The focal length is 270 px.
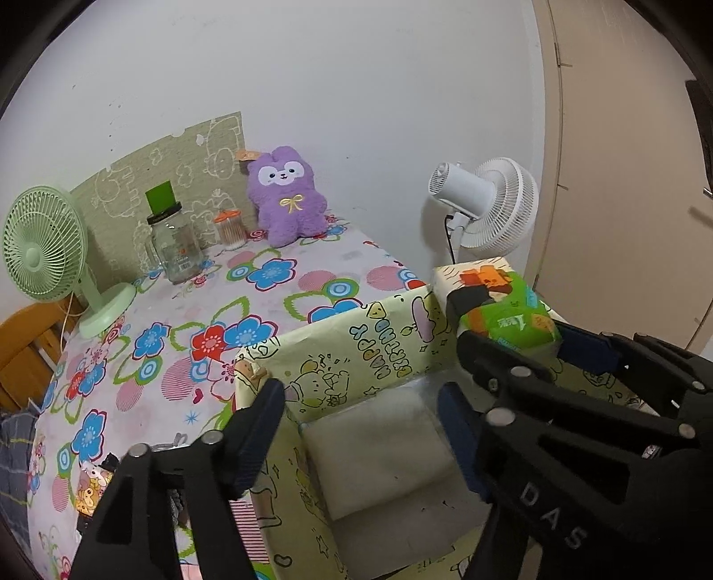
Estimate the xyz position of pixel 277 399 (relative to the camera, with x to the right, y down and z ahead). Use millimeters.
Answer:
(-32, 34, 101)

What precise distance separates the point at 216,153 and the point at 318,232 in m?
0.299

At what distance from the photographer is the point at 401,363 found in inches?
7.90

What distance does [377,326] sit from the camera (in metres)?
0.174

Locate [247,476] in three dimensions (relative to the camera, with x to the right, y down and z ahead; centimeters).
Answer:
(-3.4, 4.9, 6.7)

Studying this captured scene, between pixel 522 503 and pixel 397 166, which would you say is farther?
pixel 397 166

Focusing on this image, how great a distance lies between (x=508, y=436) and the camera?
0.050 meters

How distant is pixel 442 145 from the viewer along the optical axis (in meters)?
0.659

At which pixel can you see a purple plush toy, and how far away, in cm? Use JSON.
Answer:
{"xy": [287, 196], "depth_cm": 46.6}

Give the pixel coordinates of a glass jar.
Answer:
(174, 246)

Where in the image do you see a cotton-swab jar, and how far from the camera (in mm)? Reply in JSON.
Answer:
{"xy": [229, 229], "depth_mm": 493}

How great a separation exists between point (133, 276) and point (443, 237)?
3.009 ft

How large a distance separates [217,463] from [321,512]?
0.112m

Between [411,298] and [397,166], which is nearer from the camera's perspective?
[411,298]

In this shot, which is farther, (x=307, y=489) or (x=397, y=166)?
(x=397, y=166)

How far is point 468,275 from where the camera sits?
15.2 centimetres

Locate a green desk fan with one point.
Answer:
[48,254]

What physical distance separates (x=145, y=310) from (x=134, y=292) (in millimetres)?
118

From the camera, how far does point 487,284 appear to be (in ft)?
0.471

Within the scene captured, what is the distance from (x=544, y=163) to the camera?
793 mm

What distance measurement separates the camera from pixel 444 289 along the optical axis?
15.1cm

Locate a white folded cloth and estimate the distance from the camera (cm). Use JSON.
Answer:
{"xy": [379, 454], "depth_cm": 16.5}

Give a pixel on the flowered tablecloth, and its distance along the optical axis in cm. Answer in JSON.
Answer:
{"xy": [178, 321], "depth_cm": 34.9}
